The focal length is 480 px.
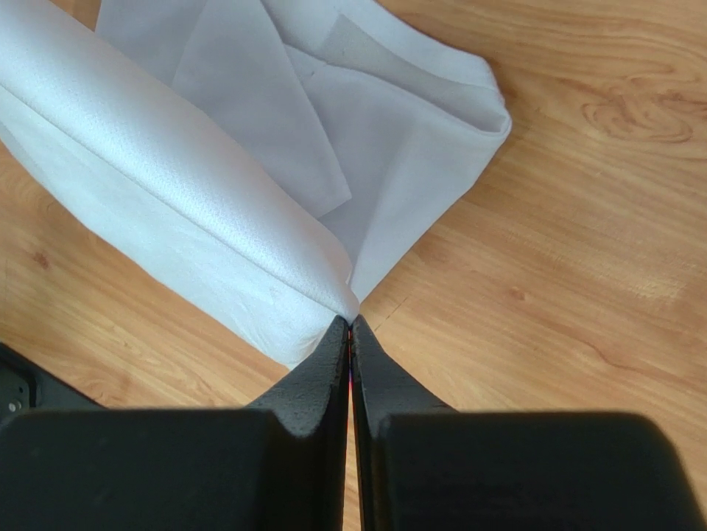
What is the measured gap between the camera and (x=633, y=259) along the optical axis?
0.753 ft

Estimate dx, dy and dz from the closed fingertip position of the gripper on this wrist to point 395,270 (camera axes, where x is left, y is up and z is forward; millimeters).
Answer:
(-25, 14, 128)

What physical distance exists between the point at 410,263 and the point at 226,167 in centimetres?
14.8

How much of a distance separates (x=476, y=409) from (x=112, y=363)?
0.301 m

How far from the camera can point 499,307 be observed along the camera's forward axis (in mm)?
262

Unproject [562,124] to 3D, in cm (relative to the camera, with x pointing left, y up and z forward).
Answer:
(-9.8, 6.7, 22.2)

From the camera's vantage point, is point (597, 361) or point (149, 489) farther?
point (597, 361)

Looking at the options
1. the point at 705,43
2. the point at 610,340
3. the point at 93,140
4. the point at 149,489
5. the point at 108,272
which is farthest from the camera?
the point at 108,272

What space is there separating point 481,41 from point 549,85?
3.8 cm

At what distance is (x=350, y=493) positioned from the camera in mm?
54

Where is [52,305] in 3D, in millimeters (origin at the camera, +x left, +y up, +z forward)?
(258, -34, 405)

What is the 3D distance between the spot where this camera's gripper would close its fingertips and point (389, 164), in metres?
0.122

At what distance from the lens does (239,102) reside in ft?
0.855

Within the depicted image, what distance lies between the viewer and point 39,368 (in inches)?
17.33

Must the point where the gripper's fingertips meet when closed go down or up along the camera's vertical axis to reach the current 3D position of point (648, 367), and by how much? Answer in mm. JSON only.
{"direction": "down", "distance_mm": 36}

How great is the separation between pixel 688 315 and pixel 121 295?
373 millimetres

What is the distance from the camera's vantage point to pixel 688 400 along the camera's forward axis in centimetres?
24.1

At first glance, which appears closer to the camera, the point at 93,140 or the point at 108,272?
the point at 93,140

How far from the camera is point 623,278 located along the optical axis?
0.234 metres

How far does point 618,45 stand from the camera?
20.4 centimetres

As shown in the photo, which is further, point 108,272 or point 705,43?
point 108,272

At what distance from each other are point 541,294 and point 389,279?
84 millimetres

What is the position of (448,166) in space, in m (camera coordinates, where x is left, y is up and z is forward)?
(-0.048, 0.050, 0.239)

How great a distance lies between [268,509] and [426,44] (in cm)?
23.5

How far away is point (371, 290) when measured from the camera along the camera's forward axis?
0.287m

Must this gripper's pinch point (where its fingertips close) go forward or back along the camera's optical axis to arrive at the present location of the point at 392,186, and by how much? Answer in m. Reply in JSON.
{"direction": "forward", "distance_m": 0.100}

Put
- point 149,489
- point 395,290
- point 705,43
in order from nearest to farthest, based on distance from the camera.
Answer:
point 149,489, point 705,43, point 395,290
